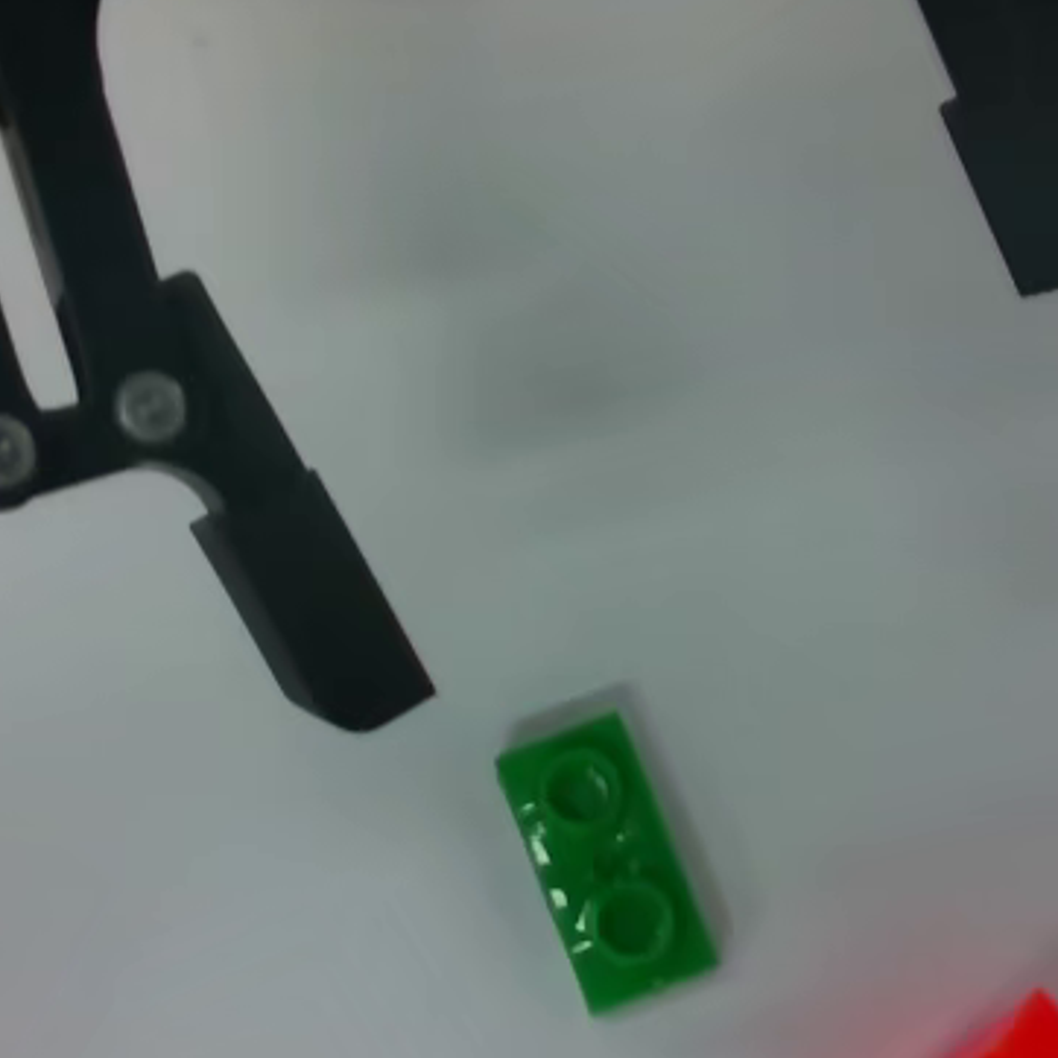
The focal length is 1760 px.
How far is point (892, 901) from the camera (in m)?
0.205
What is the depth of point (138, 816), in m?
0.214
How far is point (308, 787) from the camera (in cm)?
21.3
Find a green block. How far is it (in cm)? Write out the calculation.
Location: (632, 930)
Opposite edges: (556, 735), (656, 990)
Apparent size = √((656 - 556)² + (990 - 735)²) = 274 px
Real size ≈ 3.1 cm
Depth = focal length × real size / apparent size = 1760 × 3.1 / 274 = 19.9 cm
